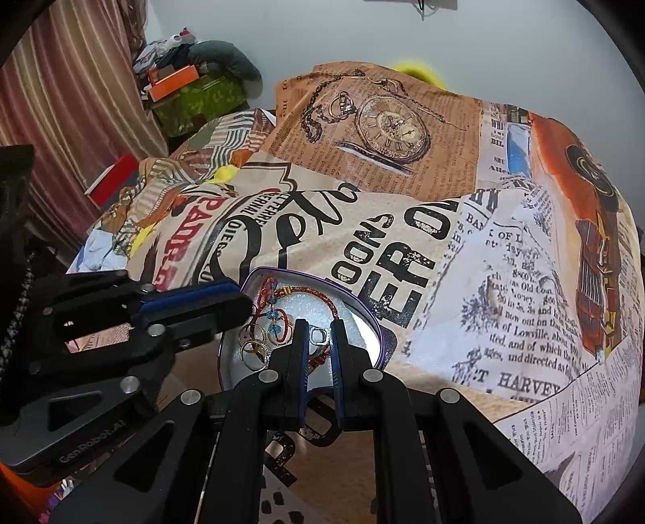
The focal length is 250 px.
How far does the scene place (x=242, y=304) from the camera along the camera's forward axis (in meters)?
0.113

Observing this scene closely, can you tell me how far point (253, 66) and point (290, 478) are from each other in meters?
1.650

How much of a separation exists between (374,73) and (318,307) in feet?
1.550

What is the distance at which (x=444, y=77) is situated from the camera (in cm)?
76.1

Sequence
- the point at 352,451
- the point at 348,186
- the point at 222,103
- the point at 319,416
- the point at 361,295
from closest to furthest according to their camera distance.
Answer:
the point at 352,451
the point at 319,416
the point at 361,295
the point at 348,186
the point at 222,103

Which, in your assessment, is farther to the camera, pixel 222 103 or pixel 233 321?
pixel 222 103

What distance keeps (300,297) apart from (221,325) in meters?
0.066

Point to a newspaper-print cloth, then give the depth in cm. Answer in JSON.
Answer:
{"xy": [504, 282], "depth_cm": 15.2}

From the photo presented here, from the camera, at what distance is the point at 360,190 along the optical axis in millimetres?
328

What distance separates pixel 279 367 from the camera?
0.085 m

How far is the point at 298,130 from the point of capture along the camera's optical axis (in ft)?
1.193

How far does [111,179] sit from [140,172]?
22.5 centimetres

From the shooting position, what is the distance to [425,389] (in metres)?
0.131

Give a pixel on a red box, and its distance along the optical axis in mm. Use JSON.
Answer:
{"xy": [113, 177], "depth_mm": 756}

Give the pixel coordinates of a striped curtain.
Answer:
[61,101]

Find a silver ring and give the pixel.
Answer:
(319, 335)

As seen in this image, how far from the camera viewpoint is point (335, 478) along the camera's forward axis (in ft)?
0.332

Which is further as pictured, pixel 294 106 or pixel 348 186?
pixel 294 106

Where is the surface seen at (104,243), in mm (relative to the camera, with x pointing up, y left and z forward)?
(66, 608, 531)

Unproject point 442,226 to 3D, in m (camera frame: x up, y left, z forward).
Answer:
(0.034, -0.108, 0.188)

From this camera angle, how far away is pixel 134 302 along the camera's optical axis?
96 mm
